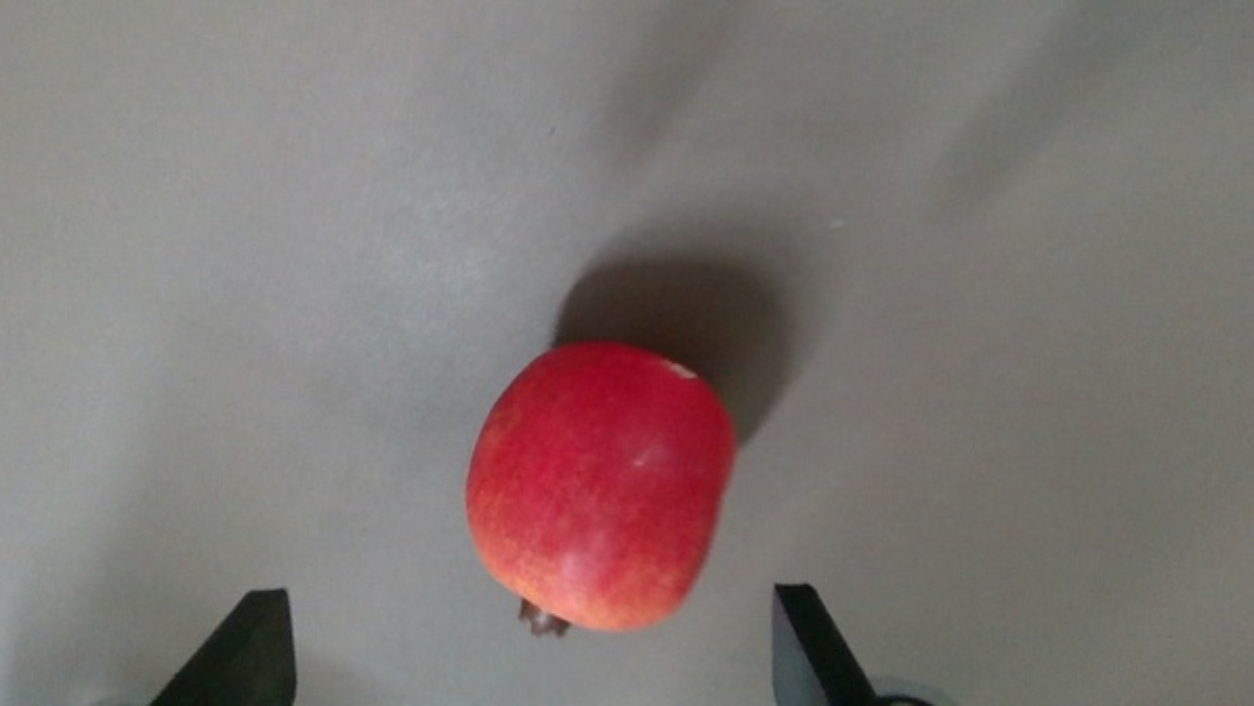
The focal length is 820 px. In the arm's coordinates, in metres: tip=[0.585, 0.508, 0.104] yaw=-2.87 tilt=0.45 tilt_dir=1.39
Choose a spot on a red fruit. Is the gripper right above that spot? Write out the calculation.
Red fruit: pixel (603, 459)
Going straight down, the gripper lands at: (575, 465)
Offset right in the image ~ 0.008 m
Offset up in the image ~ 0.001 m
Image right, in the arm's axes = (cos(yaw), sin(yaw)) = (cos(-2.87), sin(-2.87)) = (-0.963, -0.268)
Image up, in the arm's axes = (-sin(yaw), cos(yaw)) = (0.268, -0.963)
Move = offset right * image right + offset up * image up = 0.008 * (-0.963, -0.268) + 0.001 * (0.268, -0.963) = (-0.007, -0.003) m
Target = tip + move = (0.585, 0.508) + (-0.007, -0.003) = (0.578, 0.505) m
Length of the move = sqrt((-0.007)**2 + (-0.003)**2) = 0.008 m
Lined up (within 0.02 m)? 0.008 < 0.02, so yes
